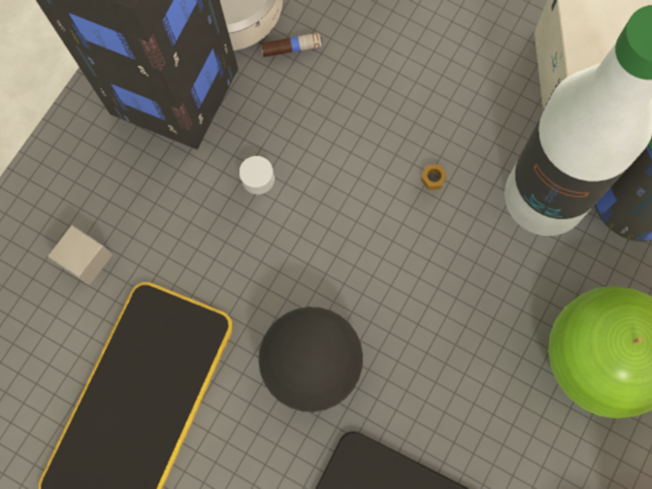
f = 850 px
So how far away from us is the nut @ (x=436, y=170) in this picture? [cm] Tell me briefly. Relative to the camera, the nut @ (x=436, y=170) sits at a depth of 60.6 centimeters.
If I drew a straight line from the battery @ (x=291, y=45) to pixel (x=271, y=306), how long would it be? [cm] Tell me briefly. A string stretched from the battery @ (x=291, y=45) to pixel (x=271, y=306) would measure 19.5 centimeters.
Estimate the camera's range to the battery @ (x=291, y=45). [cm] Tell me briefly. From the viewpoint of this photo, the battery @ (x=291, y=45) is 63.1 centimeters away.
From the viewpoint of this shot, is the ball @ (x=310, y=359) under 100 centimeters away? yes
